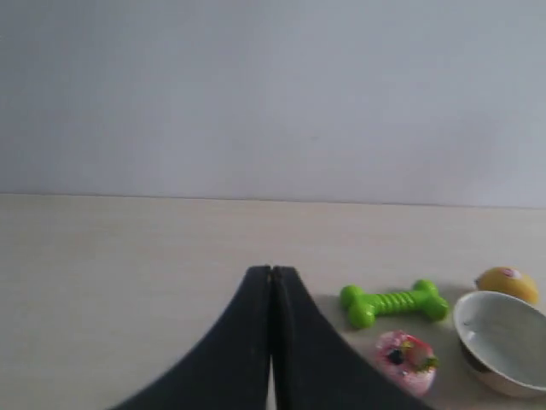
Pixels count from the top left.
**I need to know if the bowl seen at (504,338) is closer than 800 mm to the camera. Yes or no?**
yes

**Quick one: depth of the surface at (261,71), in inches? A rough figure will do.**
Its depth is about 24 in.

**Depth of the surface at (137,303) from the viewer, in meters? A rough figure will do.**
Roughly 0.53 m.

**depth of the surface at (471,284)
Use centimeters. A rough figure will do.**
Somewhere near 61 cm.

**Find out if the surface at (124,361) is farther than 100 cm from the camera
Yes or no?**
no

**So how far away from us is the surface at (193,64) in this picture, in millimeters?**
That's 589 mm.

